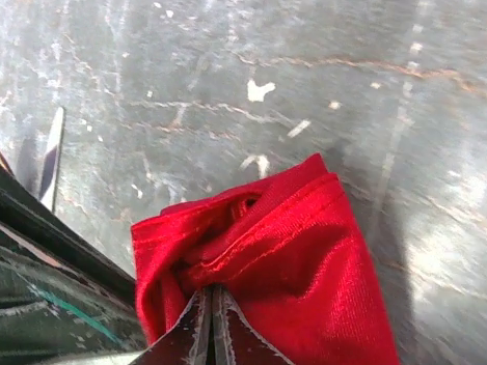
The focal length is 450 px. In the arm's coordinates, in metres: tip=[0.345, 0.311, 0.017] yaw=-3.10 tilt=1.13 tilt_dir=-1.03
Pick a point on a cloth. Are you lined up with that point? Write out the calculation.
Cloth: pixel (267, 241)
Where the gripper would land if it went straight down: (213, 298)
Error right in the image ≈ 0.031 m
Error up in the image ≈ 0.018 m
Image right, in the arm's axes = (cos(yaw), sin(yaw)) = (cos(-3.10), sin(-3.10)) = (-0.999, -0.042)
Image up, in the arm's axes = (-sin(yaw), cos(yaw)) = (0.042, -0.999)
Move = error right × image right + error up × image up = 0.031 × (-0.999, -0.042) + 0.018 × (0.042, -0.999) = (-0.030, -0.019) m
New position = tip + move = (0.345, 0.311) + (-0.030, -0.019) = (0.315, 0.292) m
Distance to move = √((-0.030)² + (-0.019)²) = 0.036 m
Lined up (within 0.02 m)? 0.036 ≥ 0.02, so no
